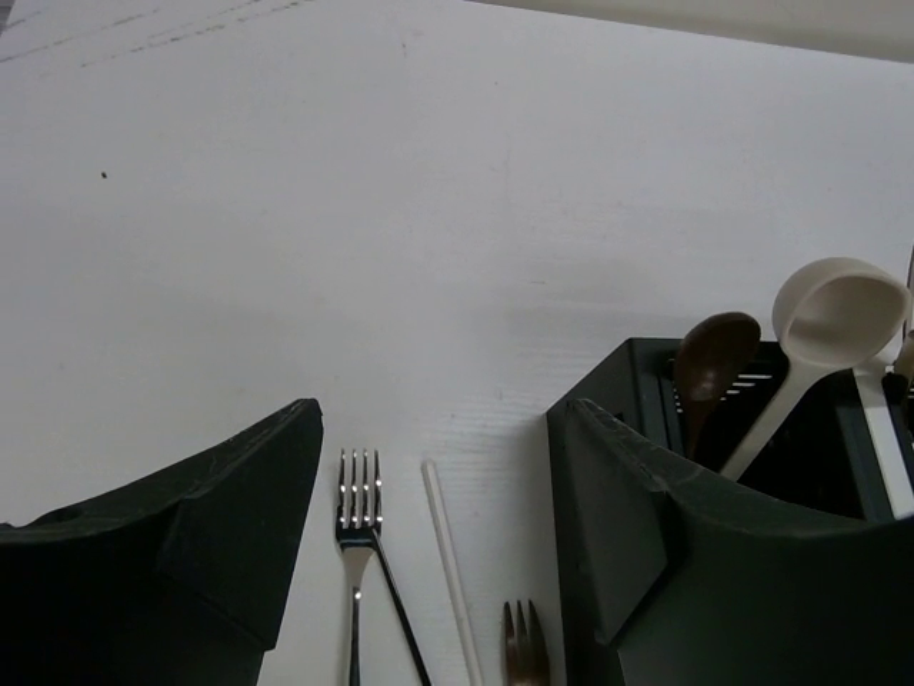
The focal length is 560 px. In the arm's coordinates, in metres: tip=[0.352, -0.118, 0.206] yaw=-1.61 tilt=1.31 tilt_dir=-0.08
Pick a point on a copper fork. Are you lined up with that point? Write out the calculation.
Copper fork: at (524, 643)
Spot straight below the gripper: (403, 512)
Gap right in the image ≈ 0.069 m
Gap up in the image ≈ -0.070 m
Image right, in the arm's axes = (cos(yaw), sin(yaw)) = (cos(-1.61), sin(-1.61)) = (-0.039, -0.999)
Image up, in the arm's axes = (-sin(yaw), cos(yaw)) = (0.999, -0.039)
Move = gap right * image right + gap up * image up = 0.069 * (-0.039, -0.999) + (-0.070) * (0.999, -0.039) = (-0.073, -0.066) m
New position = tip + move = (0.352, -0.118) + (-0.073, -0.066) = (0.279, -0.184) m
Distance to move = sqrt((-0.073)^2 + (-0.066)^2) = 0.098 m
Lined up (within 0.02 m)? 0.098 >= 0.02, so no
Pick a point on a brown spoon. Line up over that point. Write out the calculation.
Brown spoon: at (719, 349)
Spot straight below the gripper: (403, 512)
Gap right in the image ≈ 0.115 m
Gap up in the image ≈ 0.043 m
Image right, in the arm's axes = (cos(yaw), sin(yaw)) = (cos(-1.61), sin(-1.61)) = (-0.039, -0.999)
Image up, in the arm's axes = (-sin(yaw), cos(yaw)) = (0.999, -0.039)
Move = gap right * image right + gap up * image up = 0.115 * (-0.039, -0.999) + 0.043 * (0.999, -0.039) = (0.038, -0.117) m
New position = tip + move = (0.352, -0.118) + (0.038, -0.117) = (0.390, -0.235) m
Distance to move = sqrt(0.038^2 + (-0.117)^2) = 0.123 m
Lined up to begin with (within 0.02 m)? 0.123 >= 0.02, so no
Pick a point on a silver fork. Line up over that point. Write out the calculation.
Silver fork: at (360, 518)
Spot straight below the gripper: (403, 512)
Gap right in the image ≈ -0.024 m
Gap up in the image ≈ -0.004 m
Image right, in the arm's axes = (cos(yaw), sin(yaw)) = (cos(-1.61), sin(-1.61)) = (-0.039, -0.999)
Image up, in the arm's axes = (-sin(yaw), cos(yaw)) = (0.999, -0.039)
Move = gap right * image right + gap up * image up = -0.024 * (-0.039, -0.999) + (-0.004) * (0.999, -0.039) = (-0.003, 0.024) m
New position = tip + move = (0.352, -0.118) + (-0.003, 0.024) = (0.349, -0.094) m
Distance to move = sqrt((-0.003)^2 + 0.024^2) = 0.024 m
Lined up to begin with (within 0.02 m)? 0.024 >= 0.02, so no
